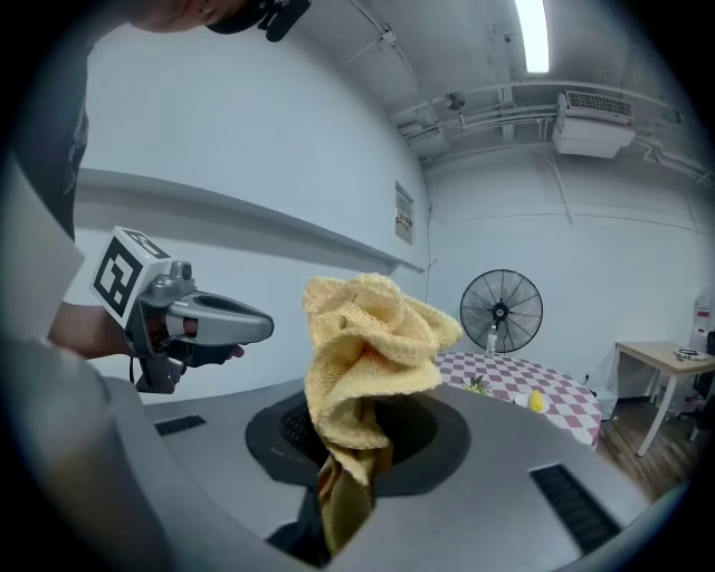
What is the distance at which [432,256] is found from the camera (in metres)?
2.175

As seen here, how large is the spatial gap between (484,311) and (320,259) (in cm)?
162.9

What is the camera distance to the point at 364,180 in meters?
1.101

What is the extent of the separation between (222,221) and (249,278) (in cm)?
28.0

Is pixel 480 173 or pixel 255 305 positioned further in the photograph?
pixel 480 173

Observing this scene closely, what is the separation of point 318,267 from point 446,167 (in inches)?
97.87

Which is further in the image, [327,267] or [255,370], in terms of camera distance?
[327,267]

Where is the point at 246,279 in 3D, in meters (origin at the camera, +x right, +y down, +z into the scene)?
(-0.512, -0.031, 0.682)

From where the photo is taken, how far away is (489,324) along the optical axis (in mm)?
1431

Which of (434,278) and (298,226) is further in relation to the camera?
(434,278)

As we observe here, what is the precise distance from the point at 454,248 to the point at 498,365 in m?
1.570

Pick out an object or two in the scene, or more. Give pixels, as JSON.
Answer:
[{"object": "cloth", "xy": [369, 356]}]

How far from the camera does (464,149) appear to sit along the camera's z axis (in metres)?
1.743

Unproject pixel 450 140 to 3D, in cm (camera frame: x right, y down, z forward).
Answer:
(123.0, -197.4, 167.9)

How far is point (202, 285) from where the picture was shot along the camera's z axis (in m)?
0.534

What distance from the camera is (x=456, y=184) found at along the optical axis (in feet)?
6.461

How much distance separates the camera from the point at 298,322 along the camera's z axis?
91.0 cm

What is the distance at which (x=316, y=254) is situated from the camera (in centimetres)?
99.6
